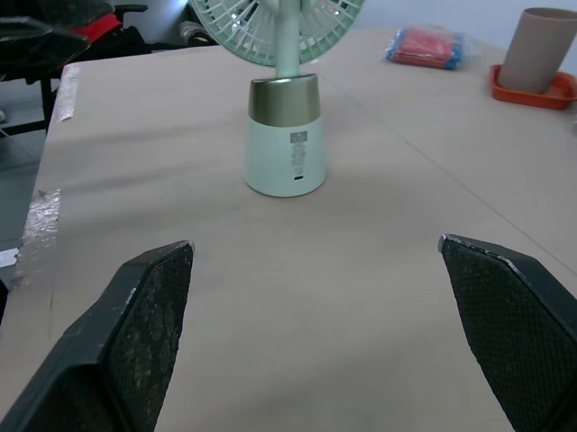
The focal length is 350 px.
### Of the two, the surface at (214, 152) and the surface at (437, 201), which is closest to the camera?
surface at (437, 201)

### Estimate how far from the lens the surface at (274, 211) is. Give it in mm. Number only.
303

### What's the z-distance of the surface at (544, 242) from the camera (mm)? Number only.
275

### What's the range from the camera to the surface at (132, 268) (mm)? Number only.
73

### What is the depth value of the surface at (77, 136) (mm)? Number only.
404

